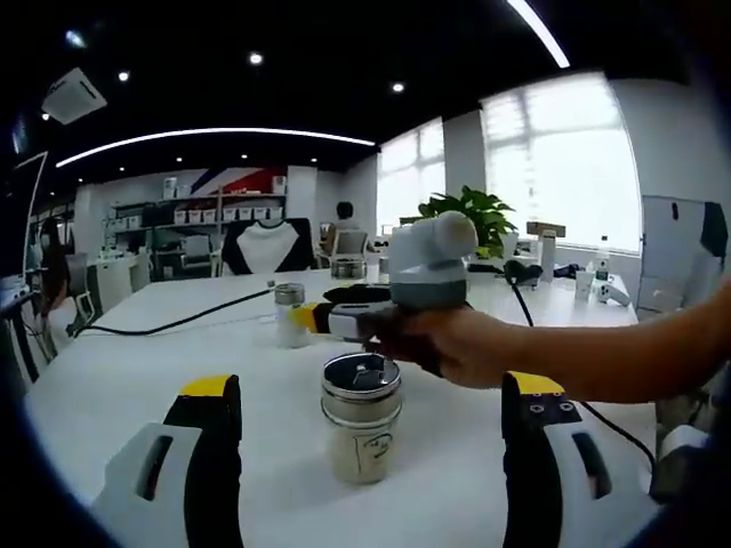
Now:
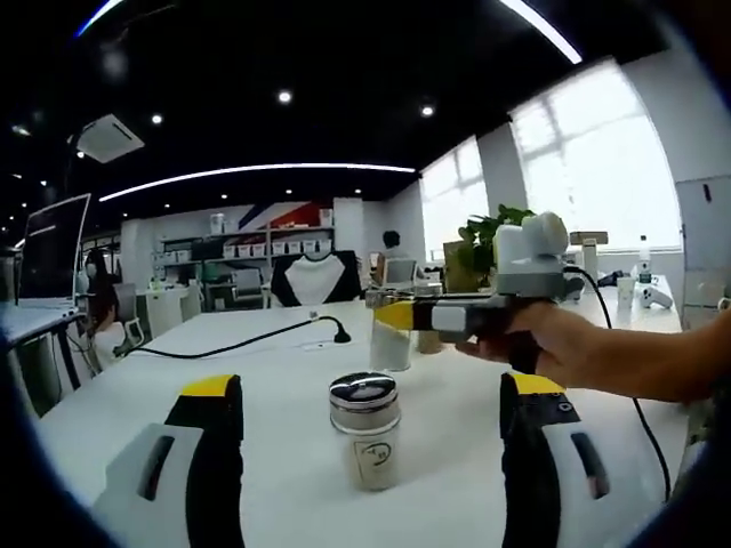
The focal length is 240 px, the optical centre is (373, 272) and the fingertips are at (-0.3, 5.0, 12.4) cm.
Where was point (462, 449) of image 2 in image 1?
[444, 434]
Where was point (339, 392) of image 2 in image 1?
[336, 379]
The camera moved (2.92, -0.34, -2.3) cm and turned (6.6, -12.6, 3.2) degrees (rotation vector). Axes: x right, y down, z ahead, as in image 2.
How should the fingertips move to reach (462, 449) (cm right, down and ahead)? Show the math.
Match in image 1: (444, 434)
Lens distortion: significant, but it mostly cancels in the depth
With the camera's turn undone = (444, 434) rotated by (-6.6, 12.6, -3.2) degrees = (529, 492)
Parallax in x = 529 - 462 = 67 px
Pixels from centre = 529 - 373 = 156 px
Depth = (focal length * move right - pixels from centre * move ahead) / parallax = (240 * 2.92 - 156 * (-2.3)) / 67 = (700.8 - (-358.8)) / 67 = 1059.6 / 67 = 15.8 cm
Right of the camera ~ 7.8 cm
Down from the camera ~ 15.6 cm
Offset = (right, down, depth) - fingertips = (7.8, 15.6, 15.8) - (-0.3, 5.0, 12.4) = (8.1, 10.6, 3.4) cm
Is that point where the fingertips would close? no
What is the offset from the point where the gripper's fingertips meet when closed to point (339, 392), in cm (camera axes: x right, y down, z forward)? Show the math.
Match in image 1: (336, 379)
Lens distortion: small
With the camera's turn undone = (336, 379) rotated by (-6.6, 12.6, -3.2) degrees = (396, 414)
Parallax in x = 396 - 339 = 57 px
Pixels from centre = 396 - 373 = 23 px
Depth = (focal length * move right - pixels from centre * move ahead) / parallax = (240 * 2.92 - 23 * (-2.3)) / 57 = (700.8 - (-52.9)) / 57 = 753.7 / 57 = 13.2 cm
Right of the camera ~ -2.0 cm
Down from the camera ~ 7.3 cm
Offset = (right, down, depth) - fingertips = (-2.0, 7.3, 13.2) - (-0.3, 5.0, 12.4) = (-1.7, 2.3, 0.8) cm
Is that point where the fingertips would close? no
